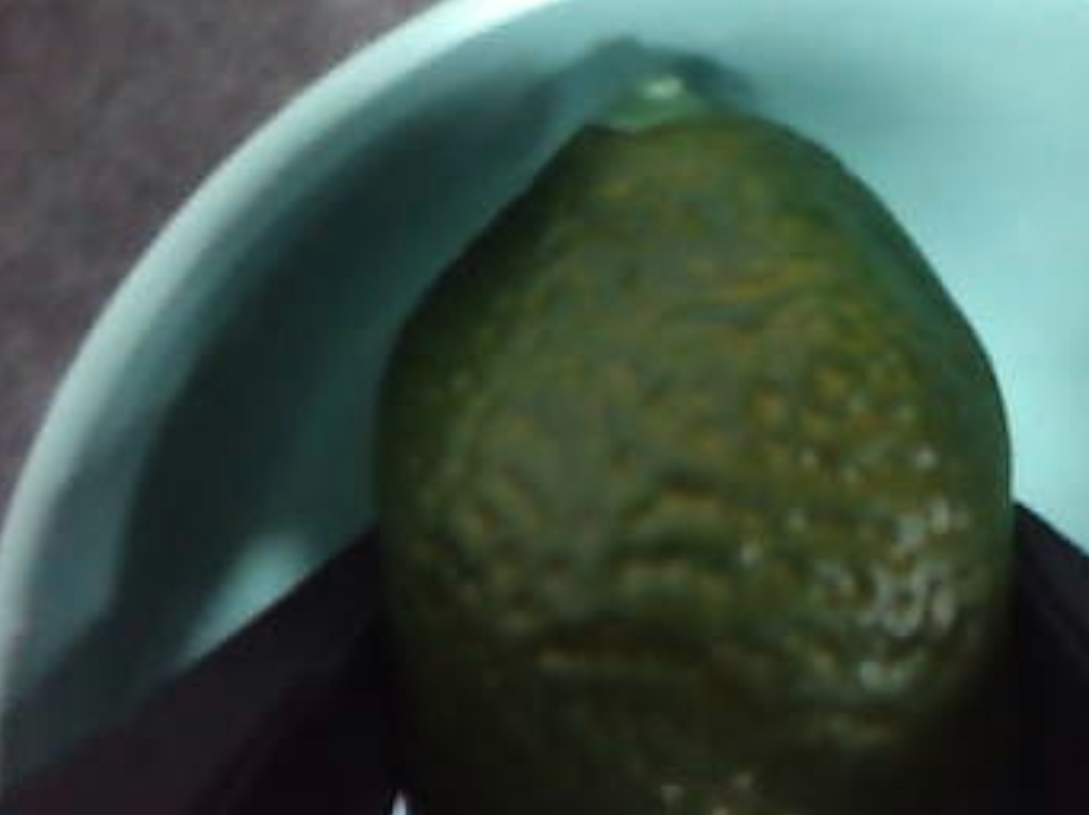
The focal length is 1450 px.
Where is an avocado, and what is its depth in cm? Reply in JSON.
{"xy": [697, 490], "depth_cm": 8.7}
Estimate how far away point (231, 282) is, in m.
0.106
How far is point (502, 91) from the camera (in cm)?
11.3
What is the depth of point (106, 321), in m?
0.099
